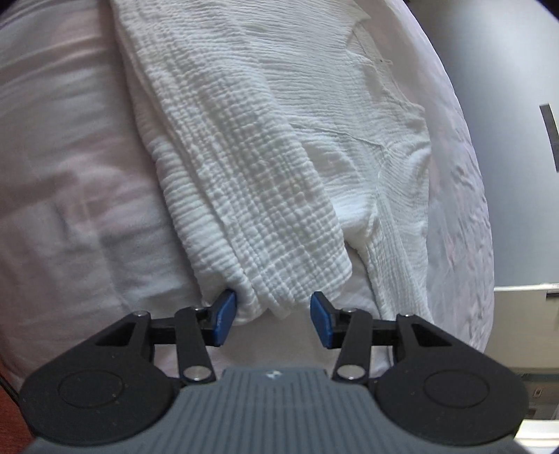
From where the camera is, is the surface at <80, 236> the more distant one compared to the surface at <201, 359>? Yes or no? Answer: yes
From where the camera is, is the surface at <342, 104> the more distant one compared to the surface at <388, 127>? Yes or no? Answer: no
From where the camera is, is the surface at <350, 77> the more distant one compared to the surface at <131, 39>? Yes or no? Answer: yes
Let me know the depth of the surface at <320, 40>. Answer: 26.5 centimetres
Give an estimate of the distance between the surface at <342, 104> and the surface at <388, 127>. Answer: 10.6 centimetres
